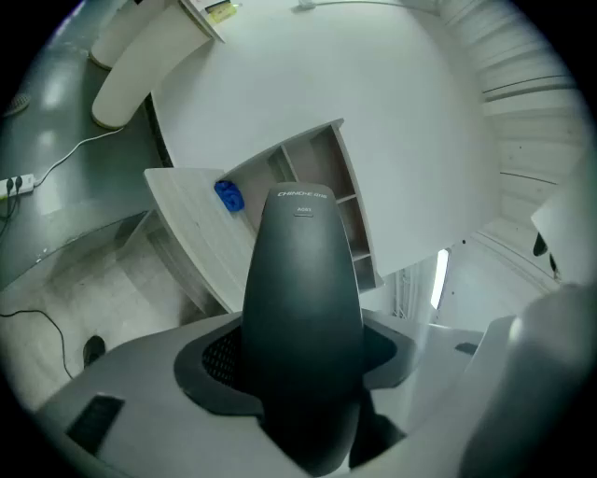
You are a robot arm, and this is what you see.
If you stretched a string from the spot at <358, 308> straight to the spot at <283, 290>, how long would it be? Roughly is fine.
5 centimeters
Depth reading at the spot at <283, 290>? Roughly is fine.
8 centimeters
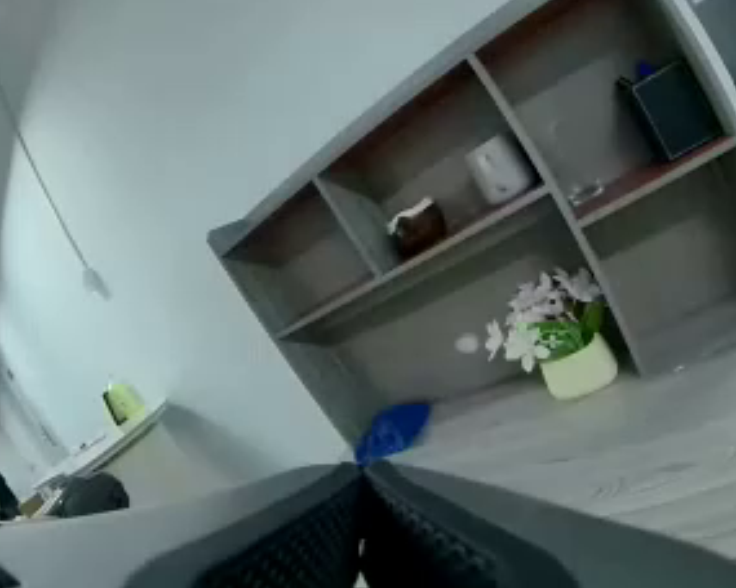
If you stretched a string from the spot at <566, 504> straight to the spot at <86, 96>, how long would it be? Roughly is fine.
167 centimeters
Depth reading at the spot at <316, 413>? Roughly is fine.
116 centimeters
